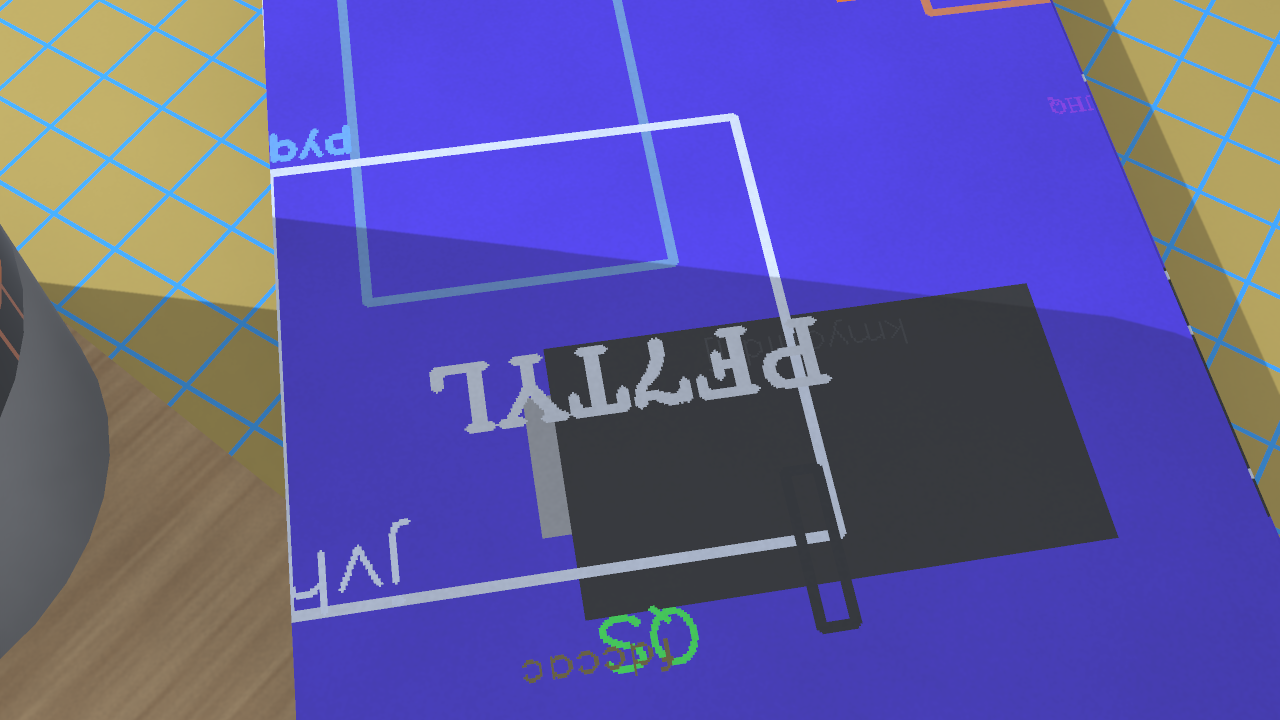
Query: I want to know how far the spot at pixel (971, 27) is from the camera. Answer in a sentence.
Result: I'd estimate 24.8 cm.
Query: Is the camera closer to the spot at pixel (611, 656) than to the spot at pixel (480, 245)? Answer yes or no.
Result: yes
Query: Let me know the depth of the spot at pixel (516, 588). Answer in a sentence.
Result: It's 19.5 cm away.
